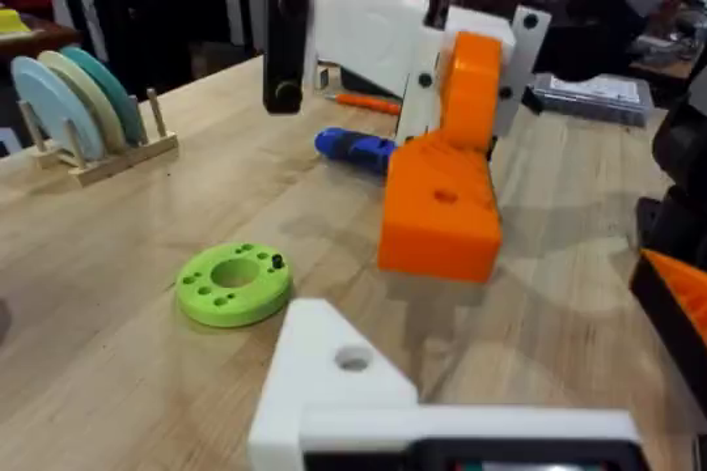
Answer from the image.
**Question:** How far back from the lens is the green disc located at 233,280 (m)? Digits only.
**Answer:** 0.403

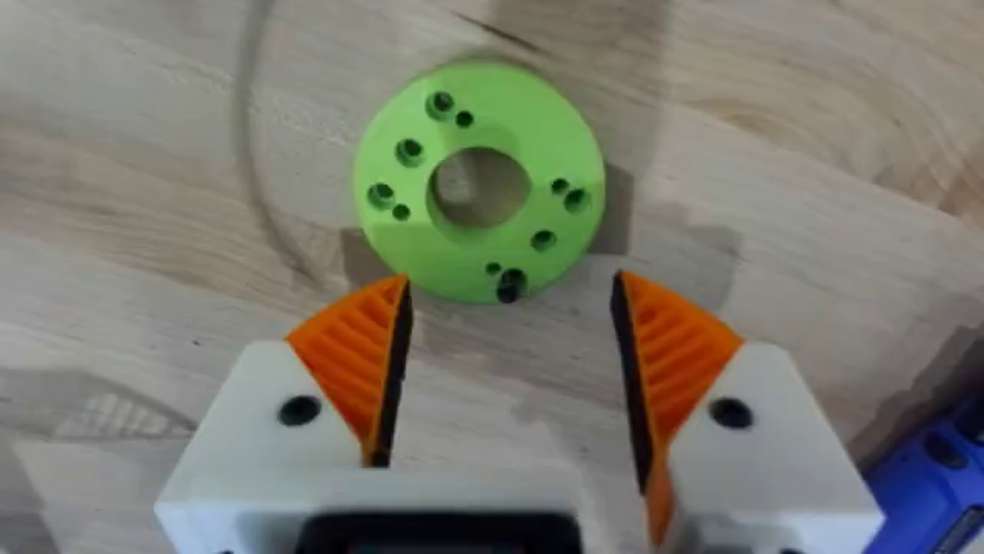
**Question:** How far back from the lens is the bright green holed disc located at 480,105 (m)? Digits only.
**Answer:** 0.183

